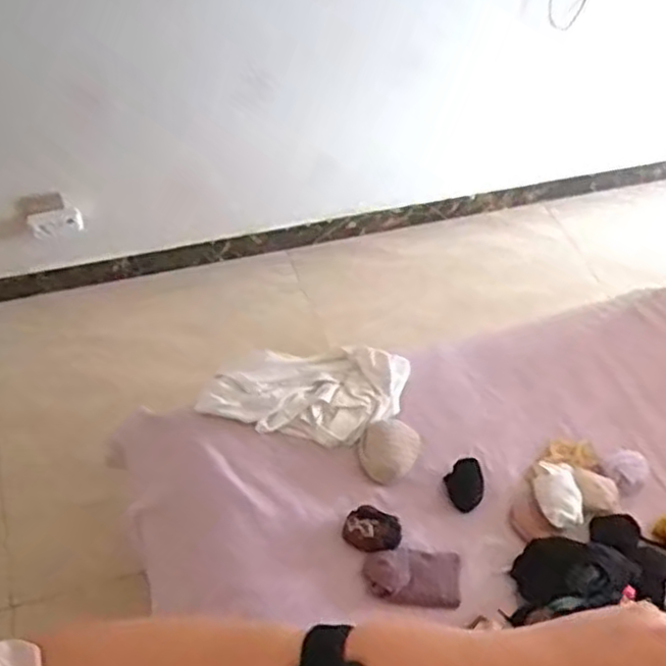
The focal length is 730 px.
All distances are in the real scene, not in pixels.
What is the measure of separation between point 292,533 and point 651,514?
528mm

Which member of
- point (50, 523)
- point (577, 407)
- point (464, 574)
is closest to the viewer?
point (464, 574)

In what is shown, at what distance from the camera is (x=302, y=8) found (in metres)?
1.63

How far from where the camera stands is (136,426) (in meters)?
1.30

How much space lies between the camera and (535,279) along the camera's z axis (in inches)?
80.27

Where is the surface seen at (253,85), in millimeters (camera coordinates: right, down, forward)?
(-181, -557, 1700)

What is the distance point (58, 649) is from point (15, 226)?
1.41 m

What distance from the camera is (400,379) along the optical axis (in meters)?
1.14

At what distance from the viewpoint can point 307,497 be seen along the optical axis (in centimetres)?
104.9

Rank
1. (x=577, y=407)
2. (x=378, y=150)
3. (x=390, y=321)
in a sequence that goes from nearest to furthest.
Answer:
(x=577, y=407), (x=390, y=321), (x=378, y=150)

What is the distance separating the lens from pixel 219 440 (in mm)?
1121

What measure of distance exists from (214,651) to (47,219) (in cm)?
142.9

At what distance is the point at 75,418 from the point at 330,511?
2.913 feet

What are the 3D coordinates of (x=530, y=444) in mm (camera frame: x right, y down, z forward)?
(312, 177, 1155)

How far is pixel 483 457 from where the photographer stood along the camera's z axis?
1.10 m

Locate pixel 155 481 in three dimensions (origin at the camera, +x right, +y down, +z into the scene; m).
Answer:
(-0.299, 0.251, 1.209)

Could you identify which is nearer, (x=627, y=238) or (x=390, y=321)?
(x=390, y=321)

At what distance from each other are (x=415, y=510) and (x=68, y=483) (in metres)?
0.91

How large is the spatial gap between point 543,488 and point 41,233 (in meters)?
1.19

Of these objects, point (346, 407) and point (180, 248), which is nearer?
point (346, 407)

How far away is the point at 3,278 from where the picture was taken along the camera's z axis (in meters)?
1.70

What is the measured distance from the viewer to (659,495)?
1.10 meters

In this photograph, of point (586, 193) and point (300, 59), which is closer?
point (300, 59)
